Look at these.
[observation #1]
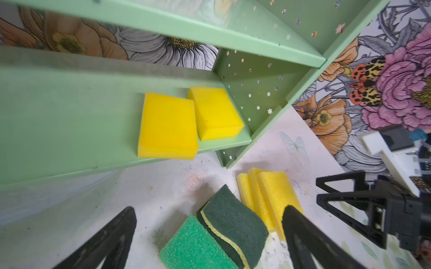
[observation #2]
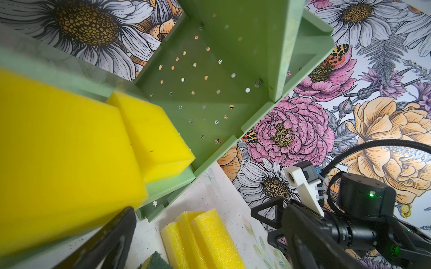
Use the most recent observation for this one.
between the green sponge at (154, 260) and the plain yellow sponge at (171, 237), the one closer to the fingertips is the green sponge.
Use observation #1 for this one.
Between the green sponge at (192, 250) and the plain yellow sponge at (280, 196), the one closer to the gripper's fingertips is the green sponge.
